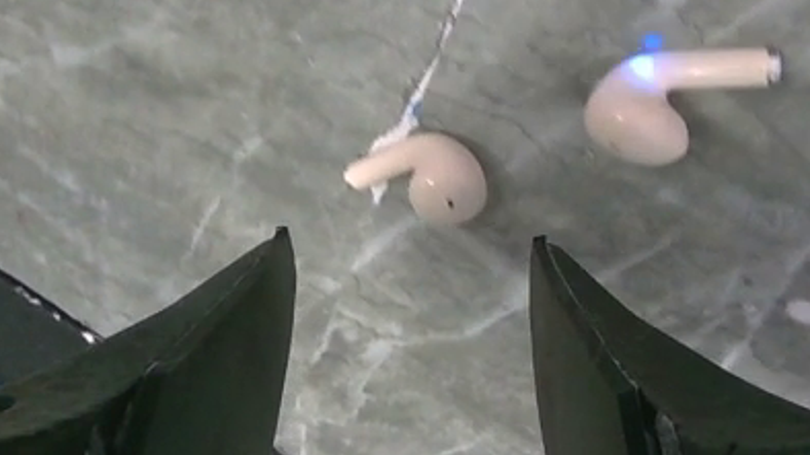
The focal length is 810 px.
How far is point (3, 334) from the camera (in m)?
0.265
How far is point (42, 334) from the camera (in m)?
0.255
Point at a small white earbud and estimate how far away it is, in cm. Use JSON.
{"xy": [449, 184], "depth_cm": 16.0}
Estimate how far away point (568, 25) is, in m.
0.141
